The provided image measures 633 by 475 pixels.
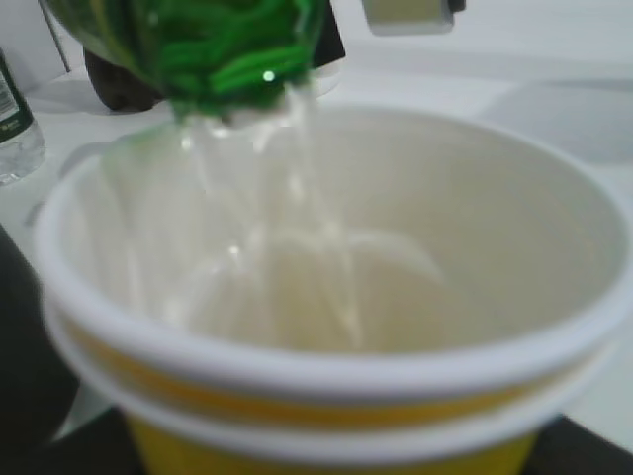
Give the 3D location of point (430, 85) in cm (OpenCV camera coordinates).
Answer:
(8.1, -9.6, 34.7)

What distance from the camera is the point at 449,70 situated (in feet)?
1.20

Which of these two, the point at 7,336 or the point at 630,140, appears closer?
the point at 7,336

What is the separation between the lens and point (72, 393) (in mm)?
161

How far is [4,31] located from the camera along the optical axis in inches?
14.92

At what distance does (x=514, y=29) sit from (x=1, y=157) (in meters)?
0.40

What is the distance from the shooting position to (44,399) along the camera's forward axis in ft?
0.49

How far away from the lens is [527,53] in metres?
0.37

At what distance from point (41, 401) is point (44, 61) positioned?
36.0 centimetres

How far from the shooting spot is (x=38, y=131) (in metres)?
0.29

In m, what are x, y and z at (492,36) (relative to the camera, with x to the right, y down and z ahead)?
(0.147, -0.156, 0.412)

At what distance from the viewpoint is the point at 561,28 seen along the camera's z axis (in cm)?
41.1

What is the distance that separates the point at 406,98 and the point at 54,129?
0.796ft

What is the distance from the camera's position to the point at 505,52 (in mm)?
380

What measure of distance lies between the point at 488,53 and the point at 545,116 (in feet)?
0.36

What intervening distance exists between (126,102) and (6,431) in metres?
0.26

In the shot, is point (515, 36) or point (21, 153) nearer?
point (21, 153)

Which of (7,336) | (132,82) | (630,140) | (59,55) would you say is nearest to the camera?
(7,336)

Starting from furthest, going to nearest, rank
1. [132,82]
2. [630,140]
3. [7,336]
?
[132,82] → [630,140] → [7,336]

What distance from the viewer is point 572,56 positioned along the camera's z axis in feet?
1.19

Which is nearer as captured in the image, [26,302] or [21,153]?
[26,302]

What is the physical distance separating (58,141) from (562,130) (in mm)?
312

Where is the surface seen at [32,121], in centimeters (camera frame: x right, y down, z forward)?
(-16.8, -5.9, 29.0)
